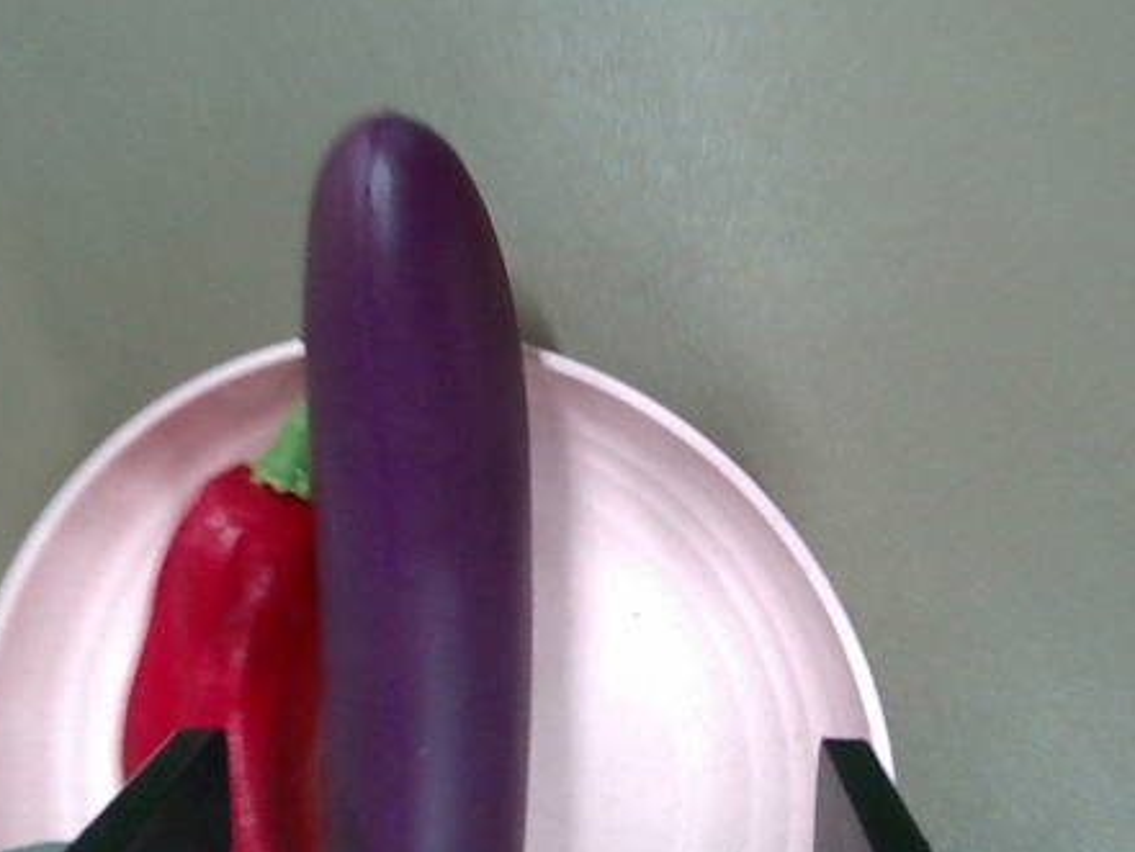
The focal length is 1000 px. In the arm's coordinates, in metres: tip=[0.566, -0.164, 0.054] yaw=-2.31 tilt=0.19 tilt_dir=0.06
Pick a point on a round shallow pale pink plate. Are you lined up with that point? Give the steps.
Round shallow pale pink plate: at (696, 649)
Spot straight below the gripper: (536, 776)
Error right in the picture ≈ 0.026 m
Error up in the picture ≈ 0.014 m
Picture right, in the arm's axes = (cos(yaw), sin(yaw)) = (cos(-2.31), sin(-2.31)) = (-0.674, -0.739)
Picture up, in the arm's axes = (-sin(yaw), cos(yaw)) = (0.739, -0.674)
Move = error right × picture right + error up × picture up = 0.026 × (-0.674, -0.739) + 0.014 × (0.739, -0.674) = (-0.007, -0.029) m
Target = tip + move = (0.566, -0.164) + (-0.007, -0.029) = (0.559, -0.193) m
Distance to move = √((-0.007)² + (-0.029)²) = 0.030 m
Lined up (within 0.02 m)? 0.030 ≥ 0.02, so no
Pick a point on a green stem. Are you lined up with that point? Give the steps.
Green stem: at (284, 469)
Spot straight below the gripper: (536, 776)
Error right in the picture ≈ -0.051 m
Error up in the picture ≈ 0.055 m
Picture right, in the arm's axes = (cos(yaw), sin(yaw)) = (cos(-2.31), sin(-2.31)) = (-0.674, -0.739)
Picture up, in the arm's axes = (-sin(yaw), cos(yaw)) = (0.739, -0.674)
Move = error right × picture right + error up × picture up = -0.051 × (-0.674, -0.739) + 0.055 × (0.739, -0.674) = (0.075, 0.001) m
Target = tip + move = (0.566, -0.164) + (0.075, 0.001) = (0.641, -0.163) m
Distance to move = √(0.075² + 0.001²) = 0.075 m
Lined up (within 0.02 m)? 0.075 ≥ 0.02, so no
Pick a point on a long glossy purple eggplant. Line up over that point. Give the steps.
Long glossy purple eggplant: at (410, 317)
Spot straight below the gripper: (536, 776)
Error right in the picture ≈ -0.014 m
Error up in the picture ≈ 0.078 m
Picture right, in the arm's axes = (cos(yaw), sin(yaw)) = (cos(-2.31), sin(-2.31)) = (-0.674, -0.739)
Picture up, in the arm's axes = (-sin(yaw), cos(yaw)) = (0.739, -0.674)
Move = error right × picture right + error up × picture up = -0.014 × (-0.674, -0.739) + 0.078 × (0.739, -0.674) = (0.067, -0.042) m
Target = tip + move = (0.566, -0.164) + (0.067, -0.042) = (0.633, -0.206) m
Distance to move = √(0.067² + (-0.042)²) = 0.079 m
Lined up to begin with (within 0.02 m)? 0.079 ≥ 0.02, so no
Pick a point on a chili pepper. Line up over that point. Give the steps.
Chili pepper: at (232, 652)
Spot straight below the gripper: (536, 776)
Error right in the picture ≈ -0.058 m
Error up in the picture ≈ 0.020 m
Picture right, in the arm's axes = (cos(yaw), sin(yaw)) = (cos(-2.31), sin(-2.31)) = (-0.674, -0.739)
Picture up, in the arm's axes = (-sin(yaw), cos(yaw)) = (0.739, -0.674)
Move = error right × picture right + error up × picture up = -0.058 × (-0.674, -0.739) + 0.020 × (0.739, -0.674) = (0.054, 0.029) m
Target = tip + move = (0.566, -0.164) + (0.054, 0.029) = (0.620, -0.135) m
Distance to move = √(0.054² + 0.029²) = 0.061 m
Lined up to begin with (within 0.02 m)? 0.061 ≥ 0.02, so no
